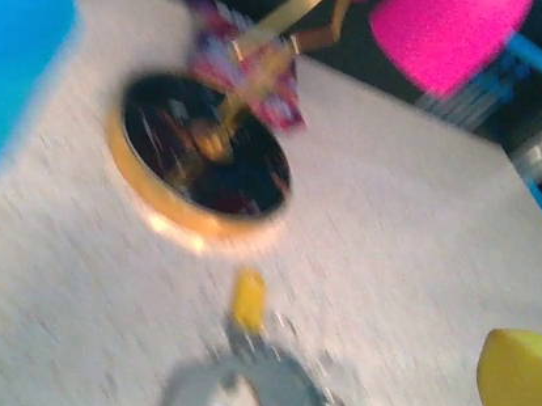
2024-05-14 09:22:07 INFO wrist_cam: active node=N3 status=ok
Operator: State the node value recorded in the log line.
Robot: The node is N3.
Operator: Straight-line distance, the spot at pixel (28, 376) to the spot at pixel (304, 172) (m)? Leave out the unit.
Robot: 0.307
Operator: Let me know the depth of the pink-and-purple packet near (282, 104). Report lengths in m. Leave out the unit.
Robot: 0.489
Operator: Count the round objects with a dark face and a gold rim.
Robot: There is one round object with a dark face and a gold rim.
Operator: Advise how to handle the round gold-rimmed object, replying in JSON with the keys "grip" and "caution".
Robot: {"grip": "close gently on the upright gold part or the rim", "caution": "move slowly and avoid scratching the shiny dark face"}
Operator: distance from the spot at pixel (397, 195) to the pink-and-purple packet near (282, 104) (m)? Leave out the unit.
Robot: 0.168
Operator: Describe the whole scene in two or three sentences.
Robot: A blurry, tilted view shows a pale speckled surface with a round black-and-gold object on it and a patterned pink and purple item behind. A grey object with a yellow part is at the bottom, and bright pink, blue and yellow shapes come in from the edges. The area beyond the surface is dark.
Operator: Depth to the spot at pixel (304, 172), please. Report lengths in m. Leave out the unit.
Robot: 0.480
